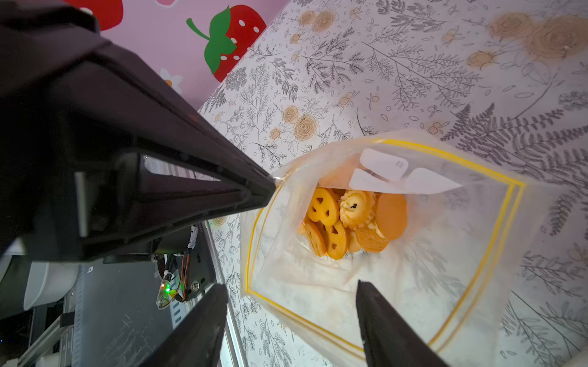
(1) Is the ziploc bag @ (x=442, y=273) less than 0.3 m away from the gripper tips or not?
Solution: Yes.
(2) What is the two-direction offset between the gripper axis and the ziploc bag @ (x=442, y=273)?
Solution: Right by 0.143 m, then down by 0.074 m.
